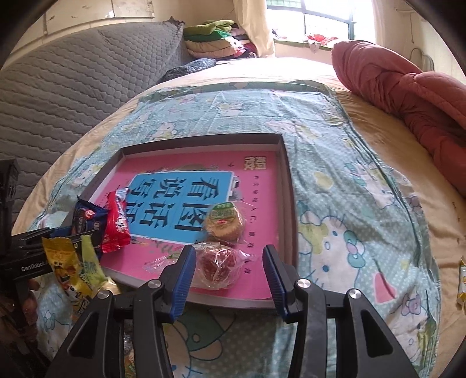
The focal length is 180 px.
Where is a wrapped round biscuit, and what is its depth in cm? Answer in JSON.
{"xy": [226, 224], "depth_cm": 15.8}
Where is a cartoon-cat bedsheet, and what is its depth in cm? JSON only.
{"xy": [349, 203], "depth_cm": 18.6}
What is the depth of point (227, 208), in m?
0.165
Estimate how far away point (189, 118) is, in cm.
38.8
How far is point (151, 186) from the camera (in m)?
0.240
